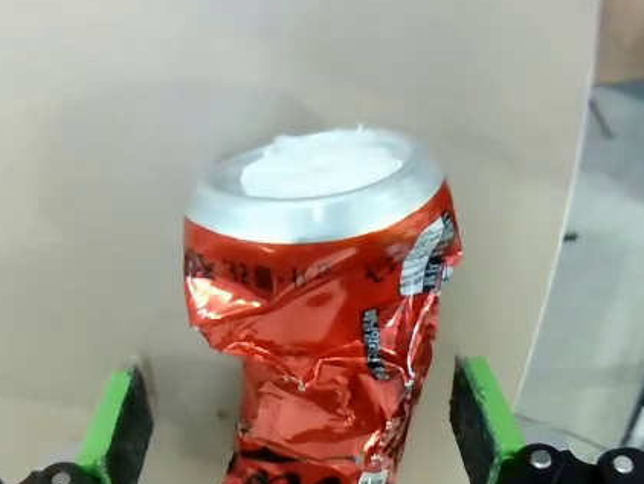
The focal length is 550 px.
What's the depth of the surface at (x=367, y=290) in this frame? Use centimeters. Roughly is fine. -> The surface at (x=367, y=290) sits about 10 centimeters away.
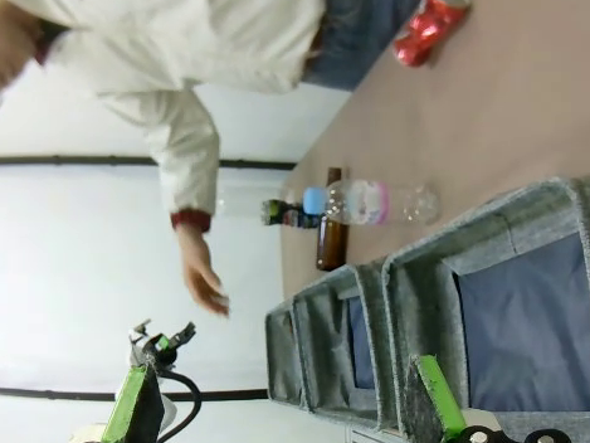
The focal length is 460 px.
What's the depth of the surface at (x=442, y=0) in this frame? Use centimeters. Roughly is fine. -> The surface at (x=442, y=0) sits about 47 centimeters away.
